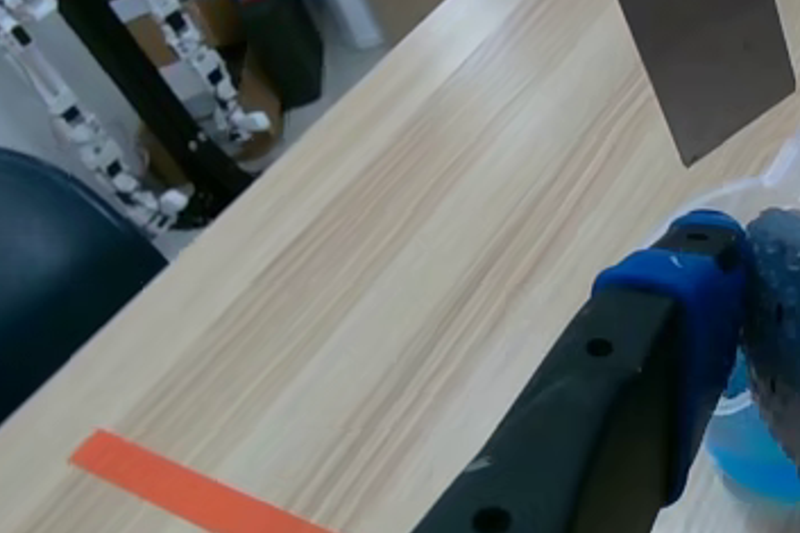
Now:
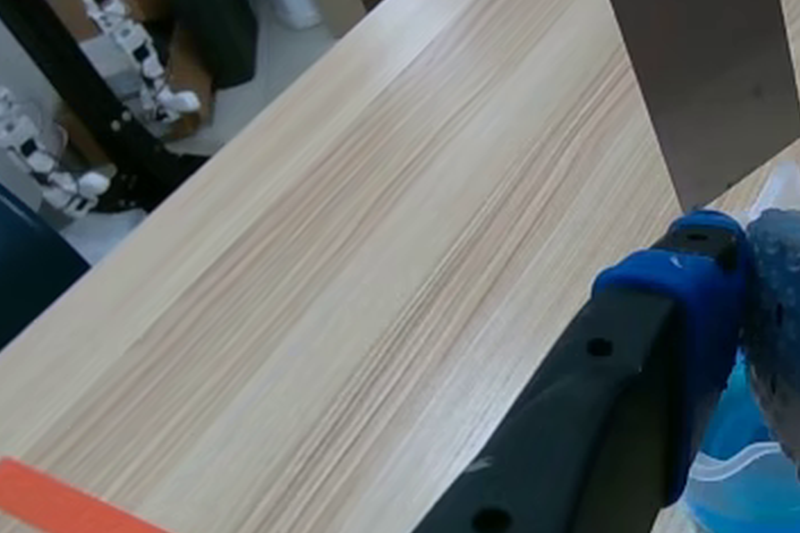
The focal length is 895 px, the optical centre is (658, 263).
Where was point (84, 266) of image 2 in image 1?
[164, 262]
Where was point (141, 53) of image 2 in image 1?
[215, 76]
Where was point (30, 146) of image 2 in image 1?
[115, 167]
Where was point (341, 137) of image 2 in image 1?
[395, 135]
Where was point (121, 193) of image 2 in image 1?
[199, 211]
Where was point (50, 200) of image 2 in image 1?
[134, 218]
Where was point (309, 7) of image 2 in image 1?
[371, 29]
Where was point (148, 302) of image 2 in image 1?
[222, 290]
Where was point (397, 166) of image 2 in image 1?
[448, 160]
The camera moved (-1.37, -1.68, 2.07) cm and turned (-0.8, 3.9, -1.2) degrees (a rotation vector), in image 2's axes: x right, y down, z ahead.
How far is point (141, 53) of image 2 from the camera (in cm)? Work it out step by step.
Match in image 1: (215, 76)
Lens distortion: small
Without the rotation = (215, 76) rotated by (0.8, -3.9, 1.2) degrees = (139, 45)
Disparity in y = 45 - 53 = -8 px, too small to triangulate
Estimated depth ≈ 190.6 cm
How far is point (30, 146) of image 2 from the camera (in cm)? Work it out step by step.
Match in image 1: (115, 167)
Lens distortion: too large to triangulate
Estimated depth ≈ 171.2 cm
